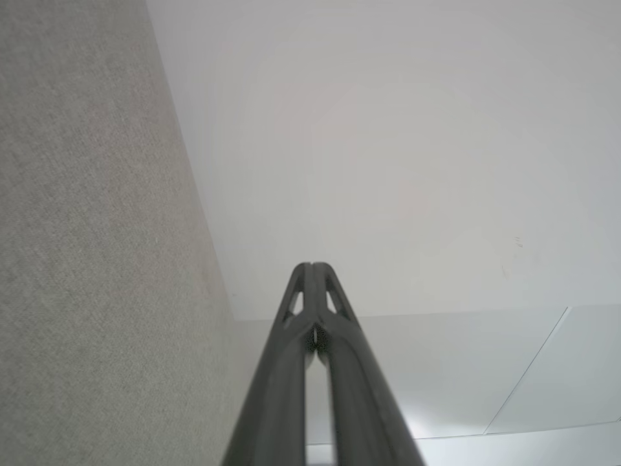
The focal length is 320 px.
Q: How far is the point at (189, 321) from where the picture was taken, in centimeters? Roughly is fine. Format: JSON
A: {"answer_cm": 37}
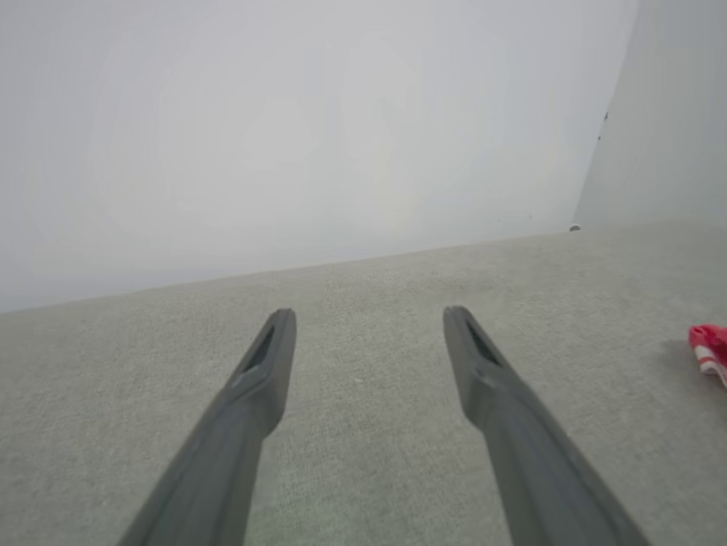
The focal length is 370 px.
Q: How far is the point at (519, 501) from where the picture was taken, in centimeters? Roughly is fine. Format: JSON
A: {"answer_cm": 6}
